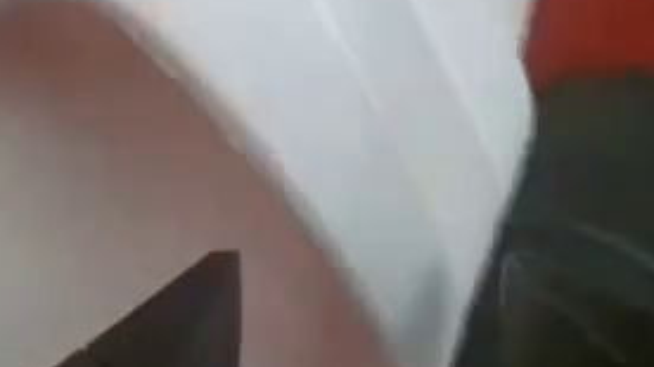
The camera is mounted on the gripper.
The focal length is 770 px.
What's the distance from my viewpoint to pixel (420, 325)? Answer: It's 4.9 inches away.
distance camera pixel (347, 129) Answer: Estimated at 4.5 inches.
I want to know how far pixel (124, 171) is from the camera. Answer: Somewhere near 5.4 inches.
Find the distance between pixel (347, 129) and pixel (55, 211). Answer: Just about 2.3 inches.
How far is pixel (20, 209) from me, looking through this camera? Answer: Estimated at 5.3 inches.
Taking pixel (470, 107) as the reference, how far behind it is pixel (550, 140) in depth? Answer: Something like 2.3 inches.
